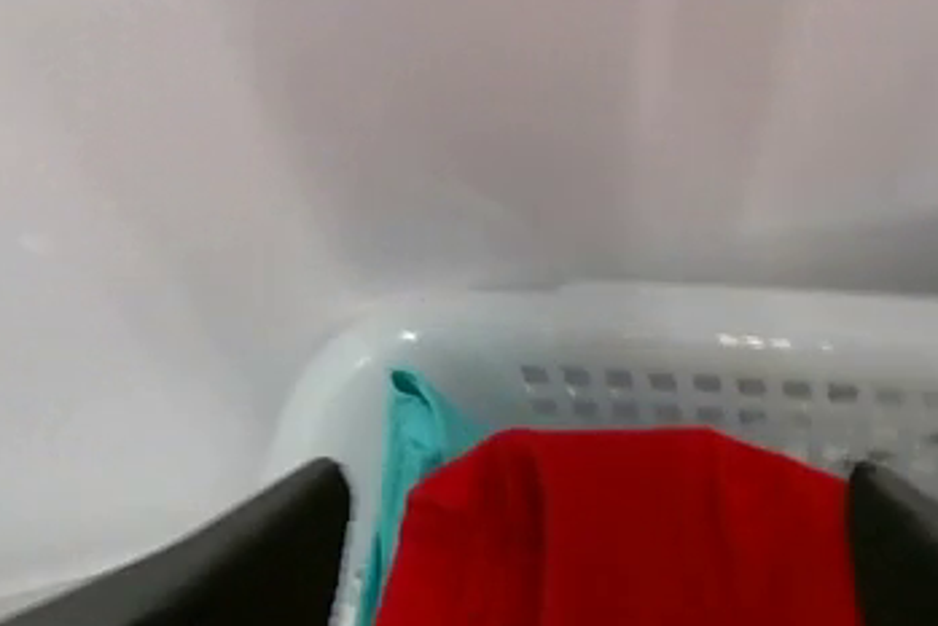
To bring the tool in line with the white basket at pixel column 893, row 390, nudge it right.
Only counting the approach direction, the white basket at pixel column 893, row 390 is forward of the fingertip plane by 6.0 centimeters.
